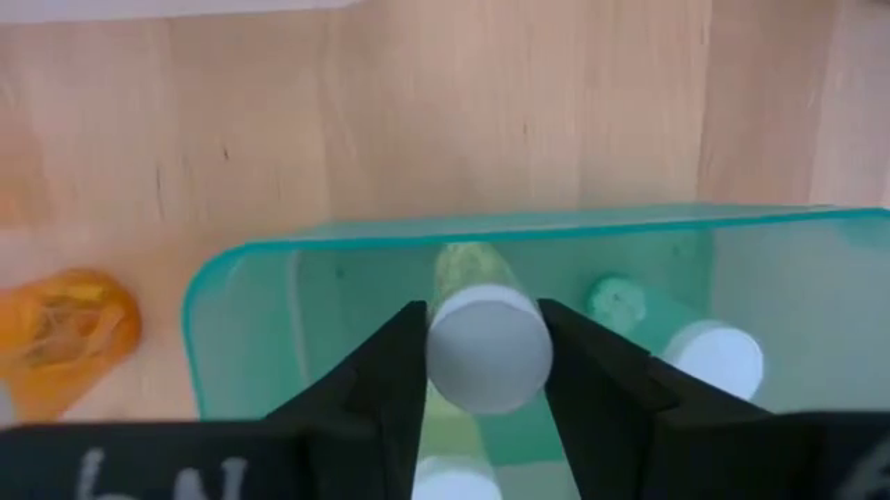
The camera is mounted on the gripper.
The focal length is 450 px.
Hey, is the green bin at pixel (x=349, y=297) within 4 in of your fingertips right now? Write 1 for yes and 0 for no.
1
